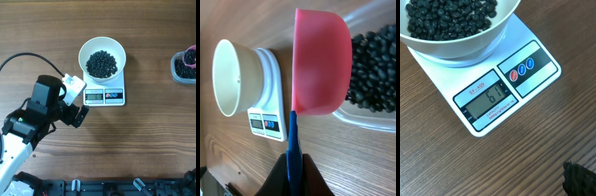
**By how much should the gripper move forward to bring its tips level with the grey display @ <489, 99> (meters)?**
0.15 meters

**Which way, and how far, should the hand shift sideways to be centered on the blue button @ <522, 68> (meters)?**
0.06 meters to the right

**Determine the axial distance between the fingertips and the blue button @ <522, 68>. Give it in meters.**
0.18 meters

